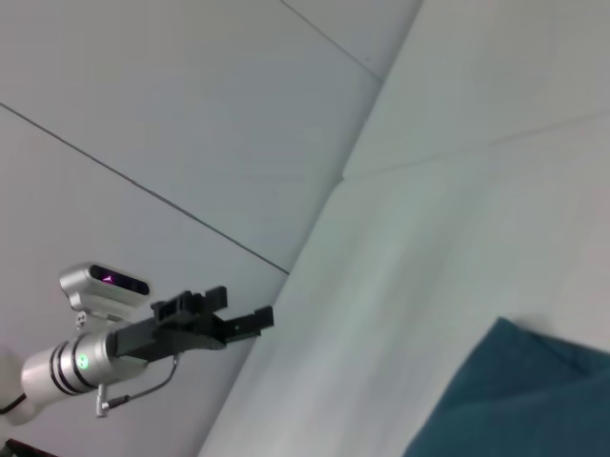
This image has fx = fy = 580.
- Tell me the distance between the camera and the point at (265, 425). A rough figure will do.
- 77 centimeters
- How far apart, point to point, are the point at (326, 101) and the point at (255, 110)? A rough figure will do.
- 13 centimeters
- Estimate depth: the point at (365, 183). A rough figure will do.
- 89 centimeters
